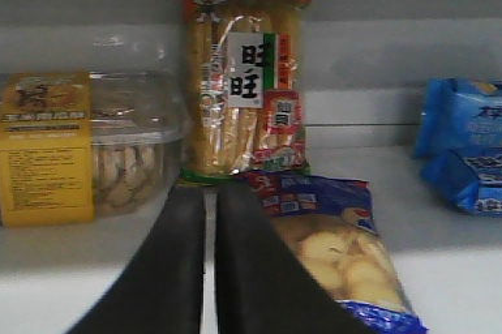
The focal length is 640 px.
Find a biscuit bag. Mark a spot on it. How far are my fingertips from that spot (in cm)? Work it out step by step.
Where the fingertips would meet: at (208, 237), depth ≈ 12.0 cm
Biscuit bag: at (243, 25), depth ≈ 60.0 cm
Ahead = object depth - fingertip depth = 60.0 - 12.0 = 48.0 cm
Right of the fingertips ≈ 3.3 cm
Down from the fingertips ≈ -7.8 cm
Distance = √(ahead² + right² + down²) = √(48.0² + 3.3² + (-7.8)²) = 48.7 cm
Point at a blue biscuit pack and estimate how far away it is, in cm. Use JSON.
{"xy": [487, 182], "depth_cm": 55.6}
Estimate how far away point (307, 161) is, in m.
0.61
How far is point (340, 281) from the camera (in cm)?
42.7
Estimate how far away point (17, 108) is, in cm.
53.3
